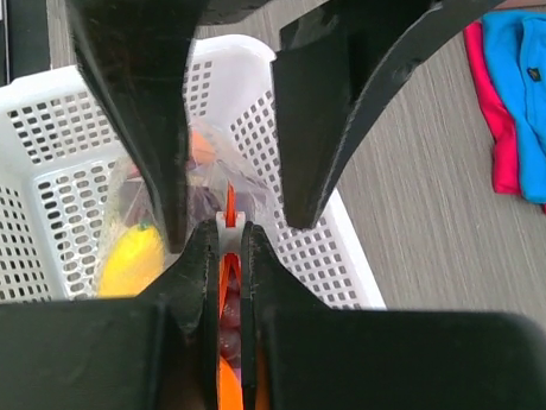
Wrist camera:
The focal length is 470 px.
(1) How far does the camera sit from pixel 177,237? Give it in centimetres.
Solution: around 15.5cm
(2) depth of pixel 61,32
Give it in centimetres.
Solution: around 43.7cm
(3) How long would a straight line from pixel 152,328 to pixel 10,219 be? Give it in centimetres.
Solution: around 36.2cm
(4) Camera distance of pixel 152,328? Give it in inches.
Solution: around 1.6in
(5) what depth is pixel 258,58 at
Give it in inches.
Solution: around 14.8in
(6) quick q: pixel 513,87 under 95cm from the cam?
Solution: yes
